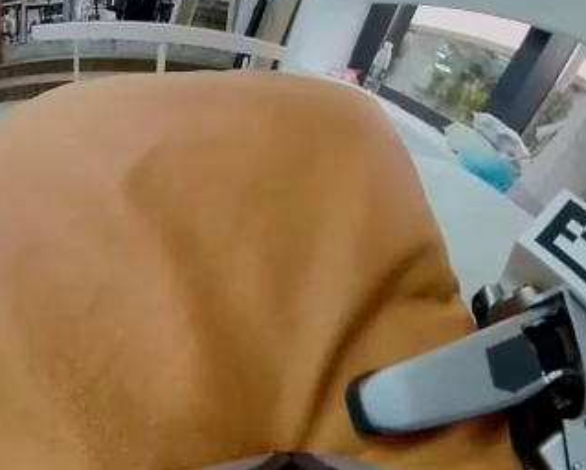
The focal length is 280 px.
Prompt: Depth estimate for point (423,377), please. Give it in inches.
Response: Point (423,377) is at a depth of 3.5 in.

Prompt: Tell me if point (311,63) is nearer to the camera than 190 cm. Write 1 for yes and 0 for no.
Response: 1

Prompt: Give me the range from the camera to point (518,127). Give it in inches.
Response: The z-distance from the camera to point (518,127) is 26.2 in.

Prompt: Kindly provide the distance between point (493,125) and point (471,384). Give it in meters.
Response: Taking depth into account, point (493,125) and point (471,384) are 0.649 m apart.

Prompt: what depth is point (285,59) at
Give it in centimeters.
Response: From where the picture was taken, point (285,59) is about 152.7 cm away.

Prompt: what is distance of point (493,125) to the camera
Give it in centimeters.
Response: Measured from the camera, point (493,125) is 53.3 cm away.

